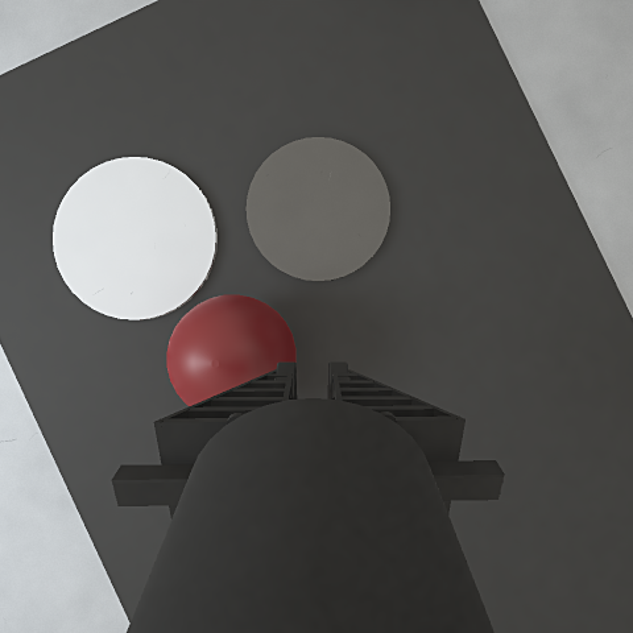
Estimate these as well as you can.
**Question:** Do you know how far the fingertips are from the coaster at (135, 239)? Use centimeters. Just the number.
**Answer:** 16.5

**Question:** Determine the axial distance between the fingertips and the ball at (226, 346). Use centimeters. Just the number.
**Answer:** 3.5

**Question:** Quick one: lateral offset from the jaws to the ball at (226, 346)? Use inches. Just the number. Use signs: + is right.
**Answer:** -1.5

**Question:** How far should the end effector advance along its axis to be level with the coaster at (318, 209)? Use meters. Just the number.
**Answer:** 0.121

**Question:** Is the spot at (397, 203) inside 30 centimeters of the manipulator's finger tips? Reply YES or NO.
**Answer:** YES.

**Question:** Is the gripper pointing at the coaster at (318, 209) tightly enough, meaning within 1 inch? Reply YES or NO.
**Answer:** NO.

